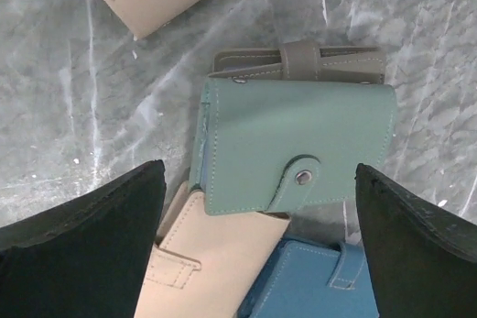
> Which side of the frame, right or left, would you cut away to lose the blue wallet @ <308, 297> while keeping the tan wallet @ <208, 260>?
Right
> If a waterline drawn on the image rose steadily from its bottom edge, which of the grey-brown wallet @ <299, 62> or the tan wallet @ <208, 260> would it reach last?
The grey-brown wallet
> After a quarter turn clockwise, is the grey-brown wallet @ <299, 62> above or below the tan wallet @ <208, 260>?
Below
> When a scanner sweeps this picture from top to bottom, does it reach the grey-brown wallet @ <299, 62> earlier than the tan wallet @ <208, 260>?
Yes
